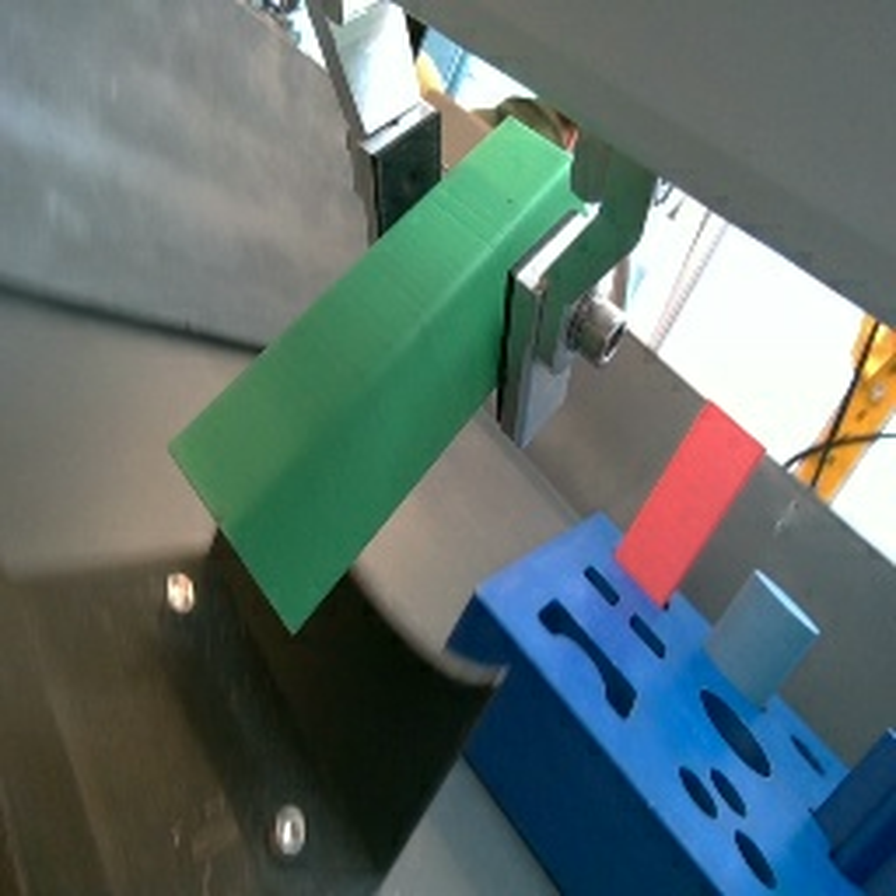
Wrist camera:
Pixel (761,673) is 5.9cm above the table.
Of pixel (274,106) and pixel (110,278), pixel (274,106) is higher.
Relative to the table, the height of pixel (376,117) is 14.5cm.
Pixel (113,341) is 0.0cm above the table.
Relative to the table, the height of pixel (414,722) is 3.9cm.
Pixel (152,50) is 10.4cm above the table.
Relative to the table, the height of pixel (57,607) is 0.0cm.
